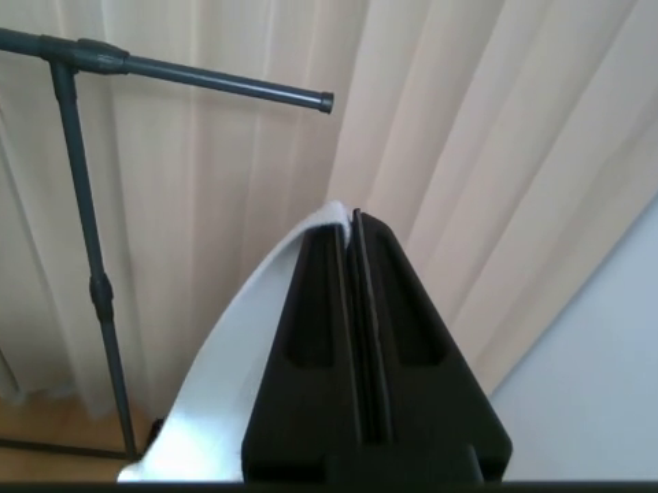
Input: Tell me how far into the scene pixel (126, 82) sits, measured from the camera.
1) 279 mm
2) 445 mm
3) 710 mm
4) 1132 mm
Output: 3) 710 mm
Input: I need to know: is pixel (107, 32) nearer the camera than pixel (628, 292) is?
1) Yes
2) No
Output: 1) Yes
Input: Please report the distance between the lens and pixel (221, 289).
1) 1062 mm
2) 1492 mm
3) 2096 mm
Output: 1) 1062 mm
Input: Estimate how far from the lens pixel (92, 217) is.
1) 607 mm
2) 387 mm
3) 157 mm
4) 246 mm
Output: 1) 607 mm
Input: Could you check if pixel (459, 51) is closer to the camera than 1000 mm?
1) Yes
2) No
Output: 1) Yes
